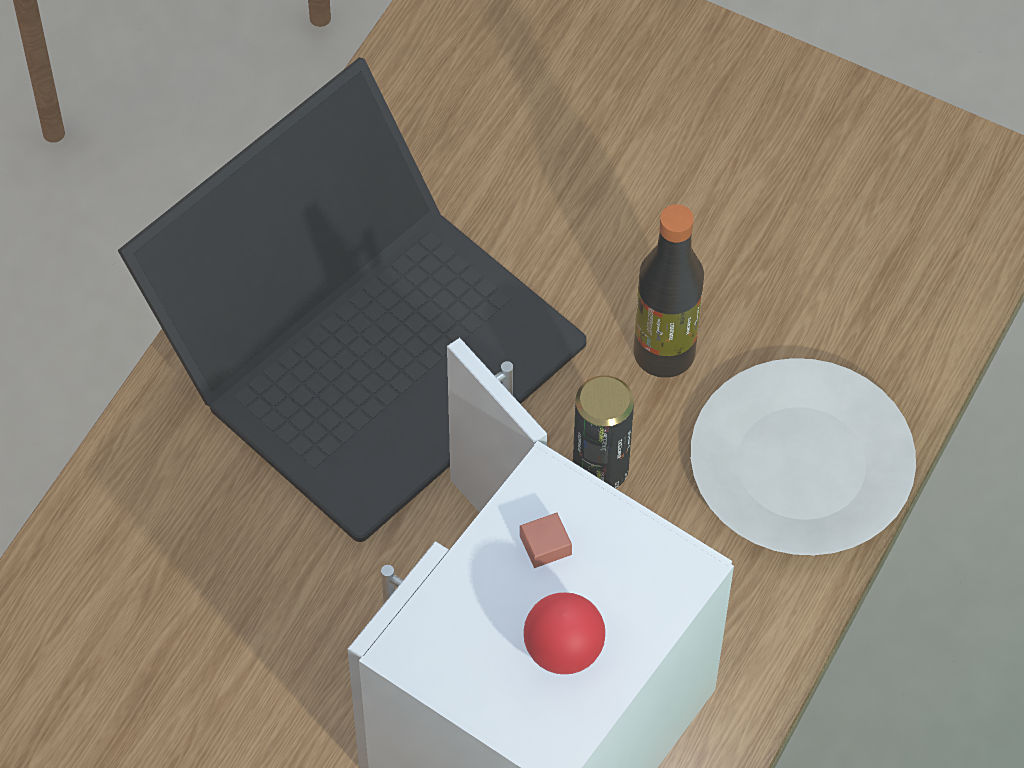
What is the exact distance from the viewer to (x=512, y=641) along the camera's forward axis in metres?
2.471

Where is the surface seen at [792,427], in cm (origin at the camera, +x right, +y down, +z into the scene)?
(26.6, 4.1, 285.4)

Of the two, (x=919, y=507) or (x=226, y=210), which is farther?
(x=919, y=507)

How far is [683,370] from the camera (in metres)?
2.885

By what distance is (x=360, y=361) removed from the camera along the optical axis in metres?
2.879

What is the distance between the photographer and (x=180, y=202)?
9.117 feet

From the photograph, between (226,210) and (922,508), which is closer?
(226,210)

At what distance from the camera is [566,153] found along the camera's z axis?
3018 mm

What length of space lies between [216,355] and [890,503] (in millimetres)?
648

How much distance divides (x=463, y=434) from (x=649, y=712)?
0.338m

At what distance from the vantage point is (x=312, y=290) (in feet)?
9.492

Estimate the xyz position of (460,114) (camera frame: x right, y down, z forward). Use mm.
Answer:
(-52, -273, 3041)

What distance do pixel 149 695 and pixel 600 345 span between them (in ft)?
1.820

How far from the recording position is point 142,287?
2773 mm

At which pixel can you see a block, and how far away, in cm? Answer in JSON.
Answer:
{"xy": [545, 540], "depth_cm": 249.4}

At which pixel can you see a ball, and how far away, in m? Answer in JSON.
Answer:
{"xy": [564, 633], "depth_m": 2.404}

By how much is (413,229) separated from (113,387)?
79.5cm

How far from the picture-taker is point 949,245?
296.4cm

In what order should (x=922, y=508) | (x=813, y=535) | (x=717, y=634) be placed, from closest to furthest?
(x=717, y=634) < (x=813, y=535) < (x=922, y=508)
